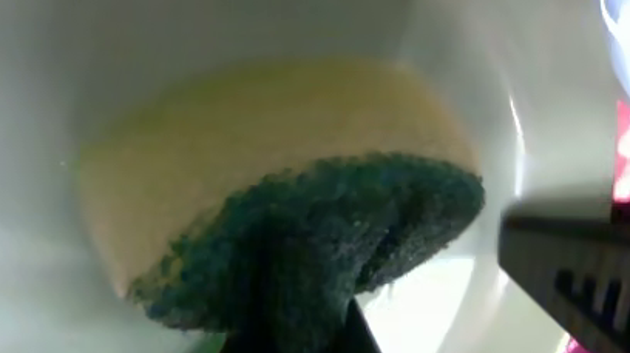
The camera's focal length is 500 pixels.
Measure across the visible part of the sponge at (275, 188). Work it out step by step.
Real size ≈ 6.1 cm
Edge pixels: (152, 318), (392, 66)
Apparent size = √((392 - 152)² + (318 - 66)²) = 348 px
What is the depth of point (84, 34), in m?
0.07
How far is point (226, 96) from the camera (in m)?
0.08
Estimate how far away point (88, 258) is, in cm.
8.3
